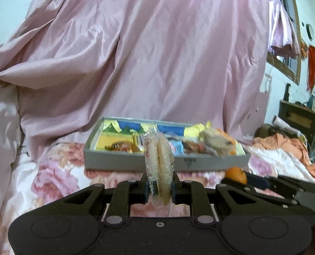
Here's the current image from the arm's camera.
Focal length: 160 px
Operator: is point [236, 159] more distant from the lens than the big pink cloth at [158, 57]
(Y/N)
Robot: N
Operator: is the orange at [236, 174] more distant from the lens than point [92, 36]
(Y/N)
Robot: N
Operator: is point [221, 61] more distant from the lens than point [177, 38]
(Y/N)
Robot: Y
Operator: Depth to point [209, 36], please. I need it in centimeters.
Robot: about 47.7 centimetres
Operator: what is distance of point [212, 17] to the camera
I need it in centimeters.
Robot: about 45.0 centimetres
